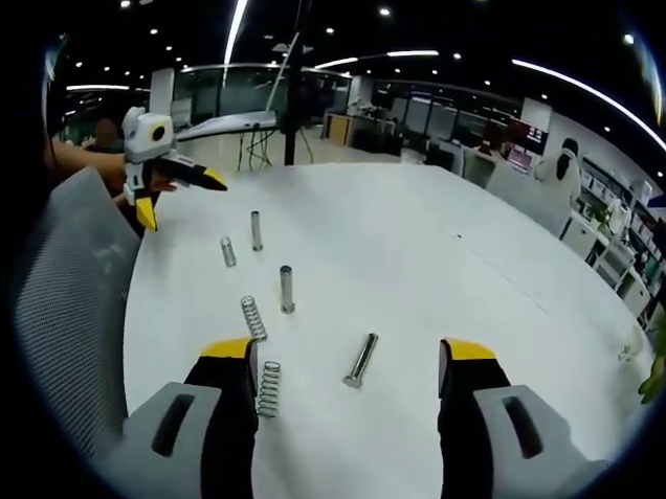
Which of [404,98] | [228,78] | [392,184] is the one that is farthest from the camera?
[404,98]

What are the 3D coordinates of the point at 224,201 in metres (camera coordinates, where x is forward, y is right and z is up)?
(0.438, -0.237, 0.105)

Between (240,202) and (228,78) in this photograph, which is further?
(228,78)

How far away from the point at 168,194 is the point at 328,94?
5.873 m

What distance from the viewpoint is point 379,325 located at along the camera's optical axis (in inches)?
9.15

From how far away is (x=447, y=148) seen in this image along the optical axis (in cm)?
386.1

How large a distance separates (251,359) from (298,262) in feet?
0.724

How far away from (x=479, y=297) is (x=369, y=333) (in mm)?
192

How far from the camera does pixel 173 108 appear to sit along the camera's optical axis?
10.214ft

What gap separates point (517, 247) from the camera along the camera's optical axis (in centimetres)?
44.1

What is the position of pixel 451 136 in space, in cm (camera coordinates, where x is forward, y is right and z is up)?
(402.1, 265.7, 255.4)

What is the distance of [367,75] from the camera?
4555 millimetres

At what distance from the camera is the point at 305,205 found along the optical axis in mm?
453

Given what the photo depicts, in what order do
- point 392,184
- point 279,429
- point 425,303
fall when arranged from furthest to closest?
point 392,184
point 425,303
point 279,429

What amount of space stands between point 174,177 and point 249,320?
0.253m

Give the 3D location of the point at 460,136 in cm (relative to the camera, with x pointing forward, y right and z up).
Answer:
(387.6, 279.9, 251.3)

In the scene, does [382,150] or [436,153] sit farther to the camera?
[382,150]

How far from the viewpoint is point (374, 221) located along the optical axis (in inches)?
17.01

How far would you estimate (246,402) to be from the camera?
7.0 cm

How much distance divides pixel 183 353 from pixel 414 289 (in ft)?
0.952

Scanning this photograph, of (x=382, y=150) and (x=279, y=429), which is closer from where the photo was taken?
(x=279, y=429)

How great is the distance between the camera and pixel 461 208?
1.927 ft

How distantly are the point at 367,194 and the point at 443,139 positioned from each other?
4801 mm
